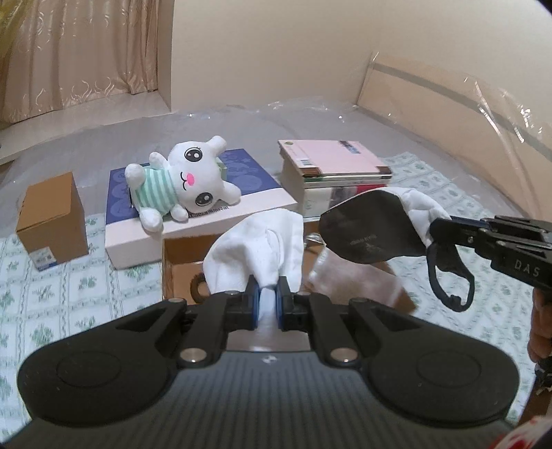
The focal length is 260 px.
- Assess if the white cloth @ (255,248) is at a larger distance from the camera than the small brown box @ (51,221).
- no
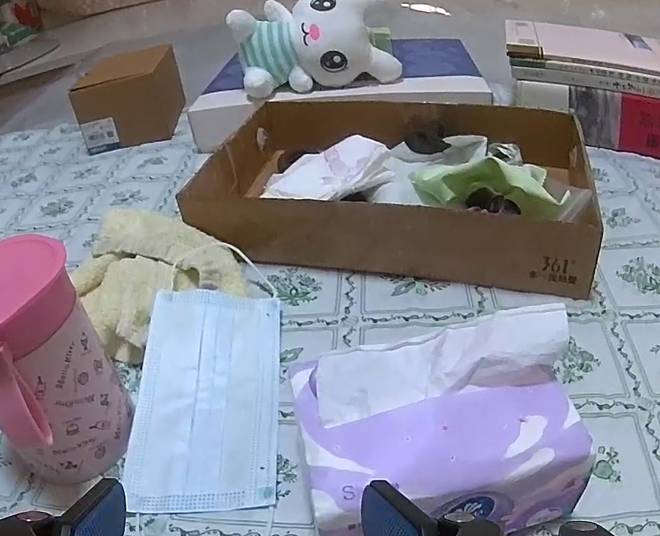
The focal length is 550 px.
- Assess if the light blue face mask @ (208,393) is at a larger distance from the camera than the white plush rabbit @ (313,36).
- no
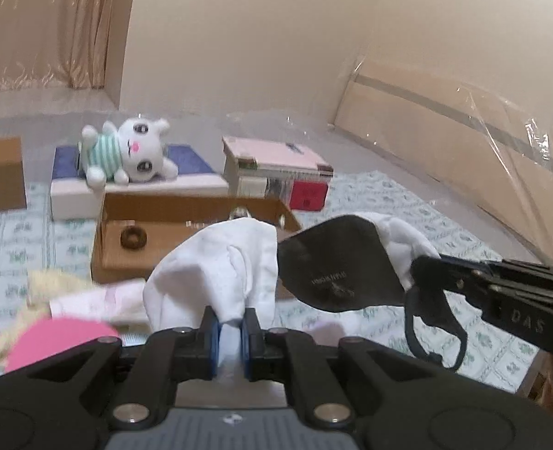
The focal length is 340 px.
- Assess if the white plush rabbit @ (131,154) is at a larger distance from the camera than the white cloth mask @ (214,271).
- yes
